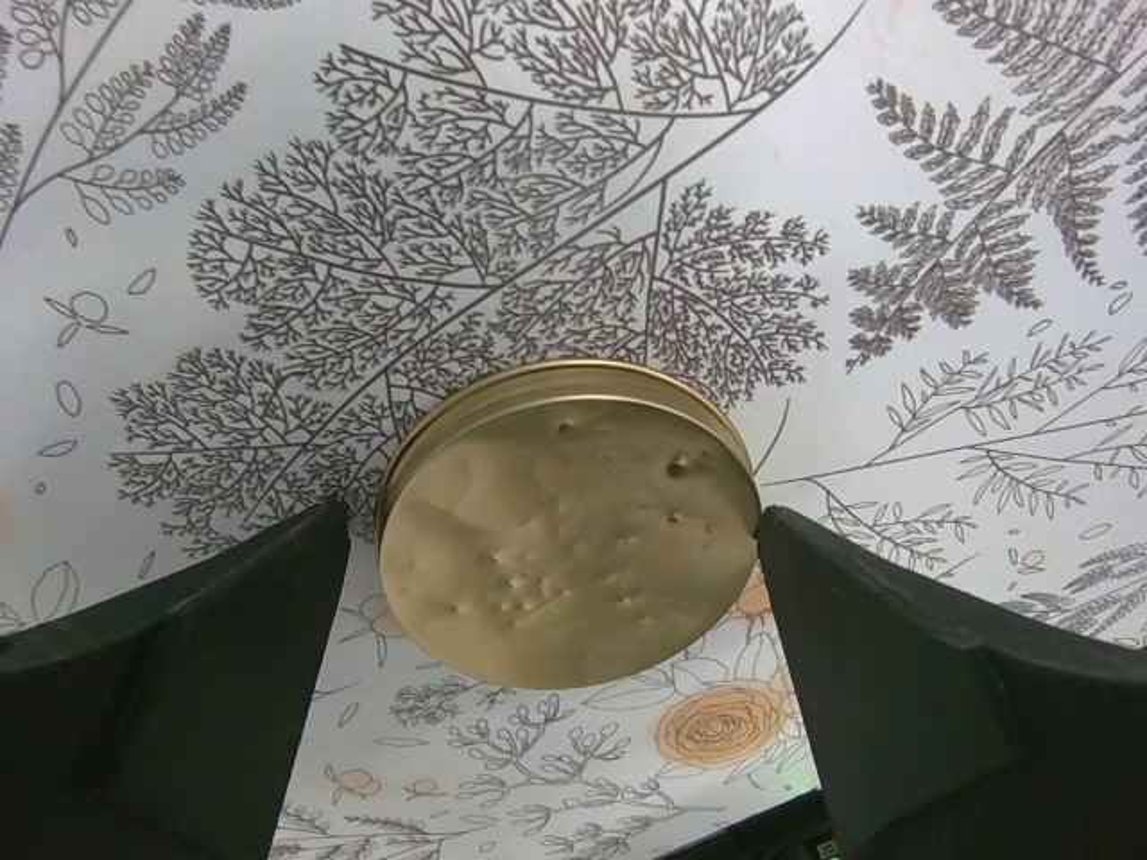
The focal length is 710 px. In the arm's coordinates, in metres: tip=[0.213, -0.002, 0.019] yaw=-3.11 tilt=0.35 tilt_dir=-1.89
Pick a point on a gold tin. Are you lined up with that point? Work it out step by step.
Gold tin: pixel (515, 581)
Going straight down, the gripper lands at: (552, 521)
Offset right in the image: about -0.008 m
Offset up in the image: about -0.011 m
Image right, in the arm's axes = (cos(yaw), sin(yaw)) = (cos(-3.11), sin(-3.11)) = (-1.000, -0.032)
Image up, in the arm's axes = (-sin(yaw), cos(yaw)) = (0.032, -1.000)
Move = offset right * image right + offset up * image up = -0.008 * (-1.000, -0.032) + (-0.011) * (0.032, -1.000) = (0.008, 0.011) m
Goal = tip + move = (0.213, -0.002) + (0.008, 0.011) = (0.221, 0.009) m
Distance to move = sqrt(0.008^2 + 0.011^2) = 0.014 m
Lined up (within 0.02 m)? 0.014 < 0.02, so yes
